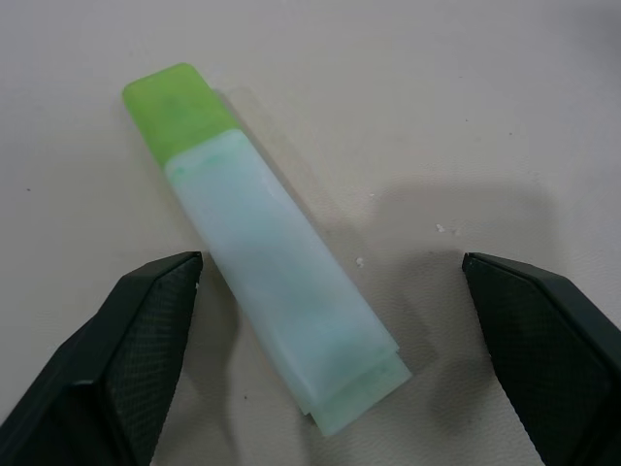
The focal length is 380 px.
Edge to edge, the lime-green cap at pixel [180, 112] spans 2.4 cm.
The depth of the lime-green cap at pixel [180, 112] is 10.6 cm.
